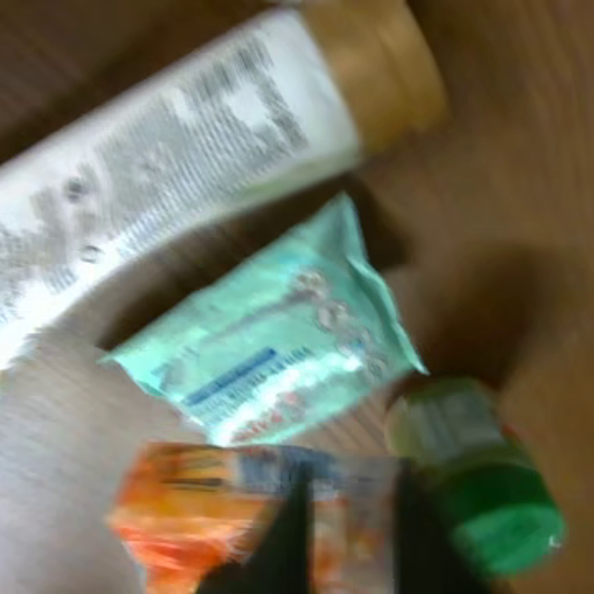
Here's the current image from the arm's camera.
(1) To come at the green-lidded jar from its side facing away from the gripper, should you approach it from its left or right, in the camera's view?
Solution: Right
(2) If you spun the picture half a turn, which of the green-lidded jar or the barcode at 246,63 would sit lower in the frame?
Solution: The barcode
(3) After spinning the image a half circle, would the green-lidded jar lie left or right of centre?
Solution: Left
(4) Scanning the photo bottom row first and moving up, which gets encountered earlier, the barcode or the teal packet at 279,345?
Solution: The teal packet
